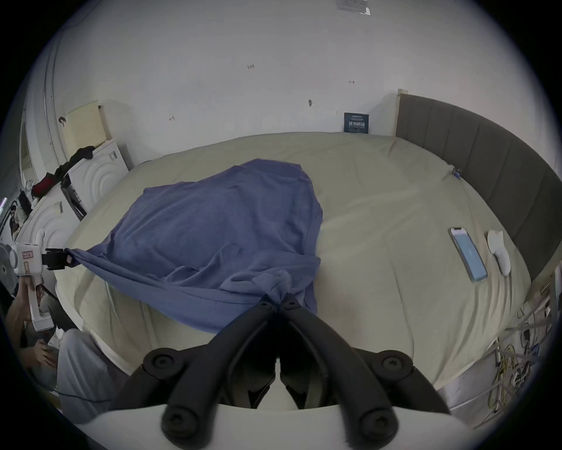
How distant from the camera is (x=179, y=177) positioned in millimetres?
570

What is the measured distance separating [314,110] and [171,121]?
1.017 m

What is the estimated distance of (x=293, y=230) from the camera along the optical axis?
0.779 feet

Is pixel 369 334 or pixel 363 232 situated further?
pixel 363 232

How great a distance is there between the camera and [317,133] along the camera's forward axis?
0.846m

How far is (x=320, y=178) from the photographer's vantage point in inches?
16.97

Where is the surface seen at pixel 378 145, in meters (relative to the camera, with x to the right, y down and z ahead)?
(0.436, -0.359, 0.612)

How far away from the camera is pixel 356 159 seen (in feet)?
1.656

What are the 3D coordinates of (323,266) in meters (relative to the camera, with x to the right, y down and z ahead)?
(0.065, 0.063, 0.247)

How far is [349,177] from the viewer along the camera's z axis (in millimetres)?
420

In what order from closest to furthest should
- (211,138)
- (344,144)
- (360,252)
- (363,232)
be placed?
(360,252)
(363,232)
(344,144)
(211,138)

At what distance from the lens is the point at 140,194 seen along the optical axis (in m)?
0.533

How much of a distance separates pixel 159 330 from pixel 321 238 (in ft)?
1.044

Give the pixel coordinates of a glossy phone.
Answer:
(467, 253)

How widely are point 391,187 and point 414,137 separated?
61.0 centimetres

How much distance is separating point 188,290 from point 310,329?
0.163 metres

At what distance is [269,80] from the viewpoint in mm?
743

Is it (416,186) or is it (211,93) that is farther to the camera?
(211,93)
